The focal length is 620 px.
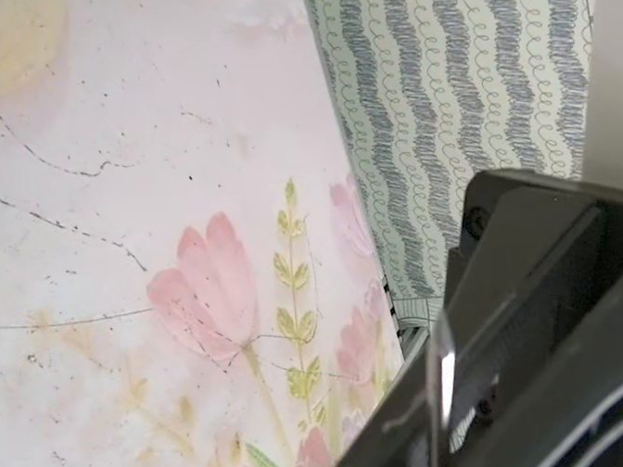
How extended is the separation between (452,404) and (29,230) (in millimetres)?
336

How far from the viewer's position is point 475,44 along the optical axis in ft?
2.127

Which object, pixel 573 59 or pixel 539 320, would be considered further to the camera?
pixel 573 59

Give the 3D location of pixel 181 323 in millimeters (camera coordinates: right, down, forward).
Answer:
(-85, 60, 456)

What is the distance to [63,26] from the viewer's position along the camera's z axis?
41.4 centimetres

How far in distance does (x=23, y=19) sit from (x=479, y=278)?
0.360m

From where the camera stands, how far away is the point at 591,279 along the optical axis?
0.397 feet

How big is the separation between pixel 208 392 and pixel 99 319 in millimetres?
100

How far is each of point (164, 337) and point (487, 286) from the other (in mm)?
367

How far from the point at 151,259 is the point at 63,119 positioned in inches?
3.71

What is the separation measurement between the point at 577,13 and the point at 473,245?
53.8 centimetres

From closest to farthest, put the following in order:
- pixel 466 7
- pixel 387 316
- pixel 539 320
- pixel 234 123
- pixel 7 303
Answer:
pixel 539 320, pixel 7 303, pixel 234 123, pixel 466 7, pixel 387 316

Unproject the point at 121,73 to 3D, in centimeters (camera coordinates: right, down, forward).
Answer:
(-11.6, -9.4, 44.5)

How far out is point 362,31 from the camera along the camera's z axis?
0.709 m

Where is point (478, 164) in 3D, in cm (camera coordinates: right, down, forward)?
(19.2, -7.2, 68.9)

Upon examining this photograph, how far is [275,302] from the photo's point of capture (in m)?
0.547

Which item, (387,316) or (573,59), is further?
(387,316)

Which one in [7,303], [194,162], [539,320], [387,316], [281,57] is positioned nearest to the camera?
[539,320]

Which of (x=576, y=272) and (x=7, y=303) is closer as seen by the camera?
(x=576, y=272)

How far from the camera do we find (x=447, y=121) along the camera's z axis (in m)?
0.693

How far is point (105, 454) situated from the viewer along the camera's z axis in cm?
39.4

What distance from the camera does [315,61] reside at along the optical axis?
649 millimetres

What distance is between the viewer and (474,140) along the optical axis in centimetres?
68.5
